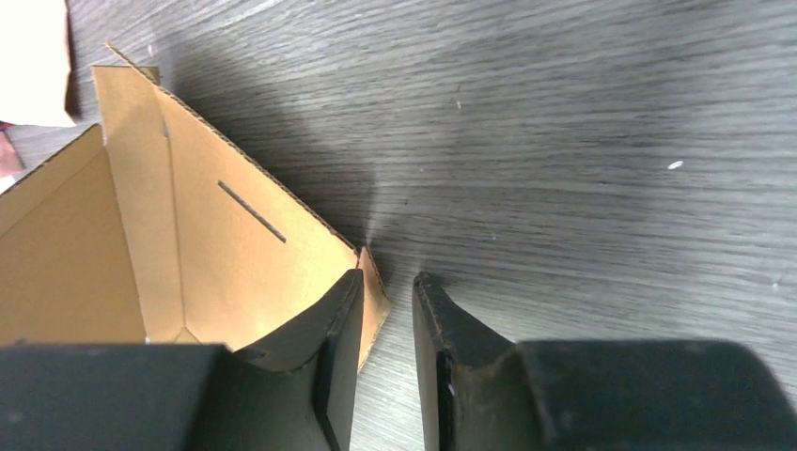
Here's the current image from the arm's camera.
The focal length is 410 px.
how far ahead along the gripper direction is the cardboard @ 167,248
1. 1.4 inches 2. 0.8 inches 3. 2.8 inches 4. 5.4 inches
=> 3
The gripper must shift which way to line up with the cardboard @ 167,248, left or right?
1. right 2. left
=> 2
